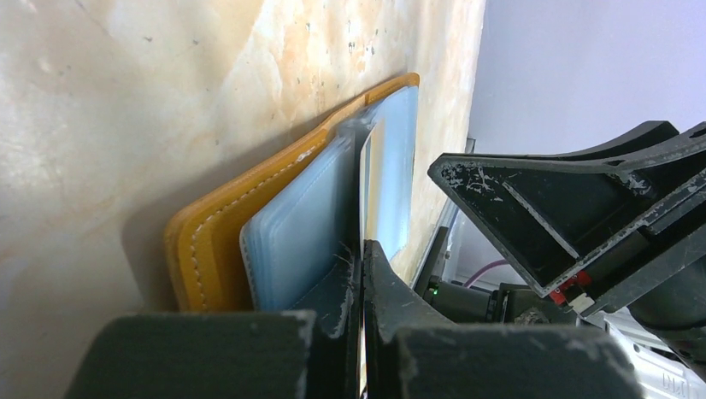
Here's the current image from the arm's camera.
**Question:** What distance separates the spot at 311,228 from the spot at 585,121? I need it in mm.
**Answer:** The distance is about 526 millimeters.

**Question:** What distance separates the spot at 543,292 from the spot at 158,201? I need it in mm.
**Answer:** The distance is about 168 millimeters.

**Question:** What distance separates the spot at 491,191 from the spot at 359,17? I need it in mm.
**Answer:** The distance is about 105 millimeters.

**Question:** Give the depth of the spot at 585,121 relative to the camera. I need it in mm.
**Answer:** Maybe 494 millimeters.

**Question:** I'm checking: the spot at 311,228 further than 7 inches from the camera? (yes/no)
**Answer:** no

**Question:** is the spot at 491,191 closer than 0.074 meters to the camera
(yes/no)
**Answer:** no

